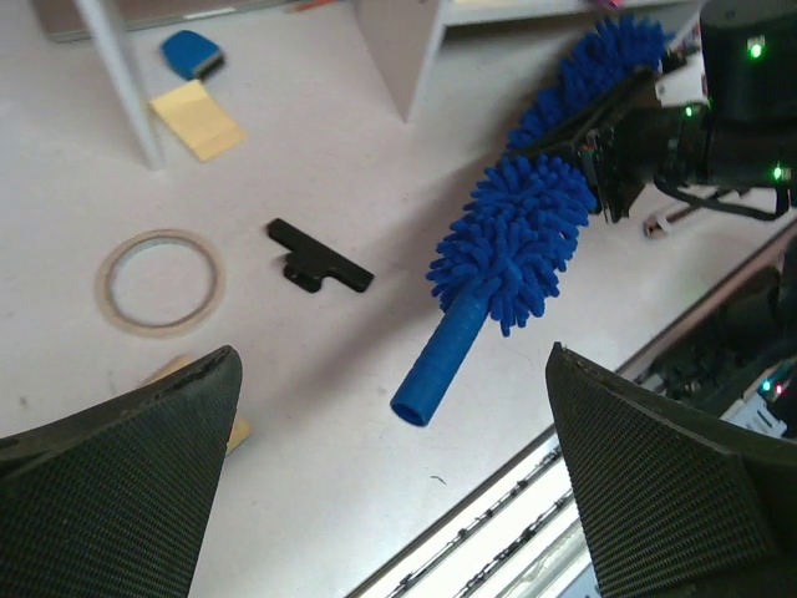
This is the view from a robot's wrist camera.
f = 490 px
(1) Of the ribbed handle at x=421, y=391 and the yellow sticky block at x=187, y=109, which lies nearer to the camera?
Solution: The ribbed handle.
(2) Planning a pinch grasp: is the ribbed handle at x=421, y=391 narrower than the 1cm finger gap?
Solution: No.
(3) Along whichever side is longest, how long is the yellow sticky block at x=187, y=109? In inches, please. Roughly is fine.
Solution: 3in.
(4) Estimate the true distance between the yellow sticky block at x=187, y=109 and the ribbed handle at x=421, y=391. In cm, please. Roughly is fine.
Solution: 36cm.
